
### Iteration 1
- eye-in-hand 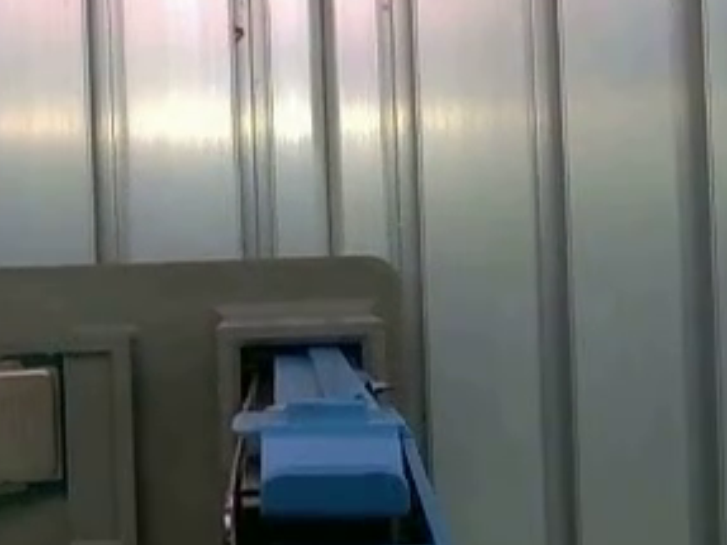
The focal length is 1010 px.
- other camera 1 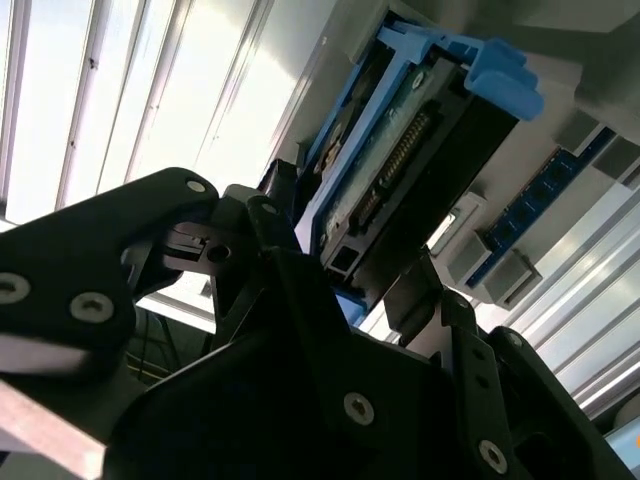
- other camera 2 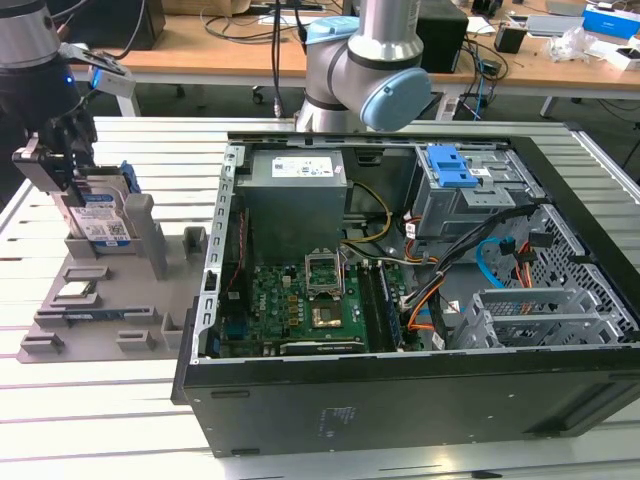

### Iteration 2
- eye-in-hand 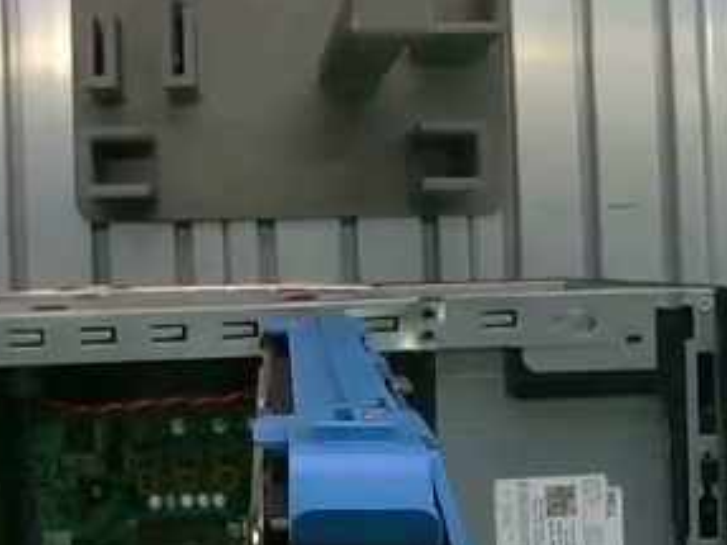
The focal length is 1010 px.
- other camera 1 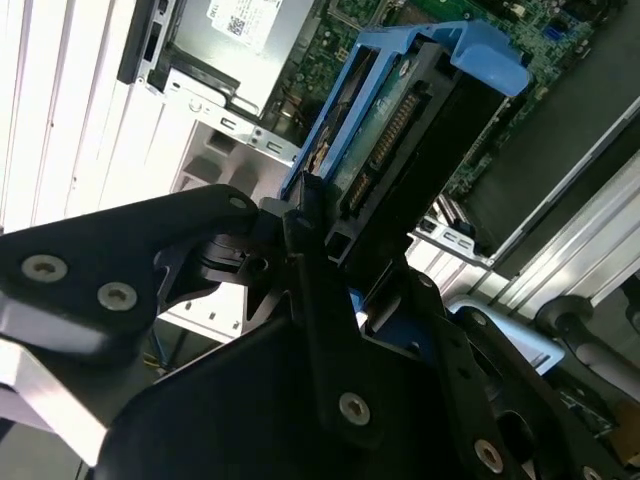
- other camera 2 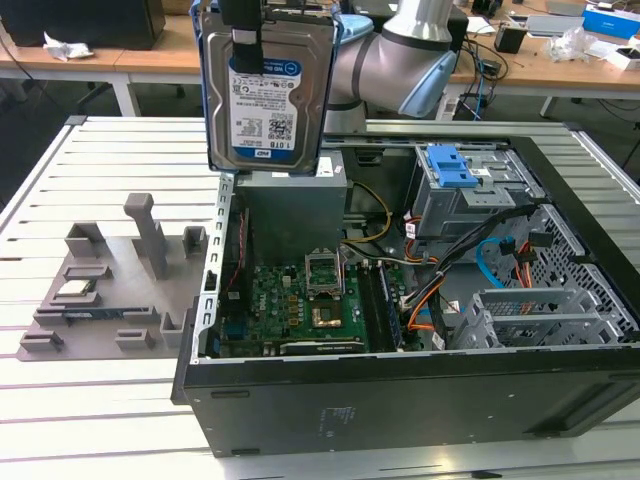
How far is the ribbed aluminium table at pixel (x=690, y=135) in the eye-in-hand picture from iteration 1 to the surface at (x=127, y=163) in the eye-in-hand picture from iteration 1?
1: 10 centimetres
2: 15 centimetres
2
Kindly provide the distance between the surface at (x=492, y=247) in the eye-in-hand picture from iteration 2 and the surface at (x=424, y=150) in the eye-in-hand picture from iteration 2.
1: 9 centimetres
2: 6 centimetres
2
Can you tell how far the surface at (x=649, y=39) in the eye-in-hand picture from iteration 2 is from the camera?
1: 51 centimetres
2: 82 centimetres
1
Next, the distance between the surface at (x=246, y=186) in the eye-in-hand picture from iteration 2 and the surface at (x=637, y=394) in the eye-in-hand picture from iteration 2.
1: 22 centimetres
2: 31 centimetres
1
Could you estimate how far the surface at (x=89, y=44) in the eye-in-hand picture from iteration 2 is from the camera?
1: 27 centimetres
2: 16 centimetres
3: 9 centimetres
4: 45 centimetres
4
